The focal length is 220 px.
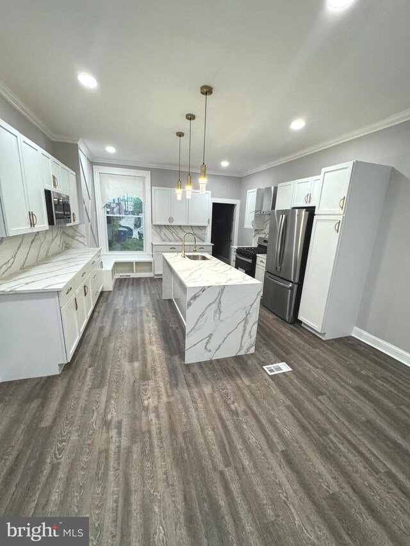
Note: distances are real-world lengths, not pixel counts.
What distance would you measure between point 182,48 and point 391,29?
4.62 feet

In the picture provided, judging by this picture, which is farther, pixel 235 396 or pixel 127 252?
pixel 127 252

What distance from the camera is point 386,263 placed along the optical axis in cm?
277

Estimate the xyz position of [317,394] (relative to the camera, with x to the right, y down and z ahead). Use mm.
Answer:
(1073, 1161, 2105)

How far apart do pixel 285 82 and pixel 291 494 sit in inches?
125

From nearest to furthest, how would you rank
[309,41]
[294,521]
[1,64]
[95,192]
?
[294,521] → [309,41] → [1,64] → [95,192]

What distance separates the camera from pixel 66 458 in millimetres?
1457

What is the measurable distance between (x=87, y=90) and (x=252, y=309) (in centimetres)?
296

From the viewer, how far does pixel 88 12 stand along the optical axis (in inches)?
55.8

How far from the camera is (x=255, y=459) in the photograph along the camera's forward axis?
1511mm

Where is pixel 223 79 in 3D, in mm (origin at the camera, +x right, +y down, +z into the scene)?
(173, -1782, 2025)

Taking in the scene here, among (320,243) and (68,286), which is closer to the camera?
(68,286)

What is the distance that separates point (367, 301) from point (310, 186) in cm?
186

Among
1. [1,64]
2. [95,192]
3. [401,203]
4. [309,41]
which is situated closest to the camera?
[309,41]

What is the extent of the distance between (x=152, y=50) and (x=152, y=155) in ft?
10.0

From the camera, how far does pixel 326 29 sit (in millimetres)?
1450

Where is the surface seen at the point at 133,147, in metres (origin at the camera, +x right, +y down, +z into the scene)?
(-1.34, -2.36, 4.15)

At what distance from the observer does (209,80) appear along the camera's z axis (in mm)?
2064

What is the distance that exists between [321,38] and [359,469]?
296cm

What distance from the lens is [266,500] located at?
1285 millimetres

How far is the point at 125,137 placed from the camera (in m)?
3.65

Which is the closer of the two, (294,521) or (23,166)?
(294,521)

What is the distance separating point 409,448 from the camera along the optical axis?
163 centimetres
